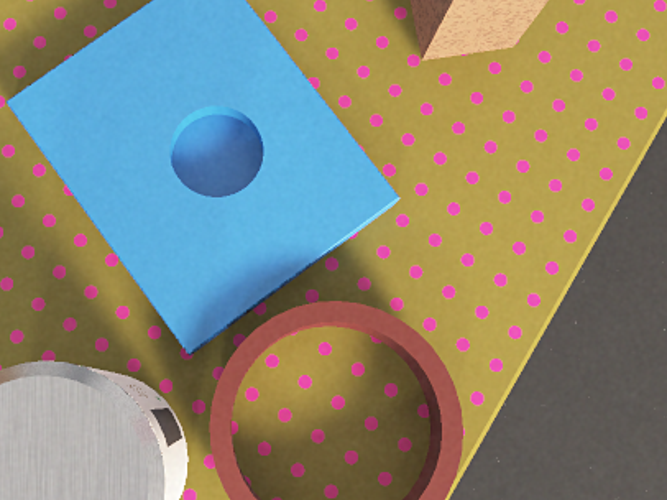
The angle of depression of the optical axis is 80 deg.
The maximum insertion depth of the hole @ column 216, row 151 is 1.2 centimetres.
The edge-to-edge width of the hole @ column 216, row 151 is 3.6 centimetres.
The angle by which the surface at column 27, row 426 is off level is 0 deg.
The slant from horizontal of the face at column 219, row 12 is 0 deg.
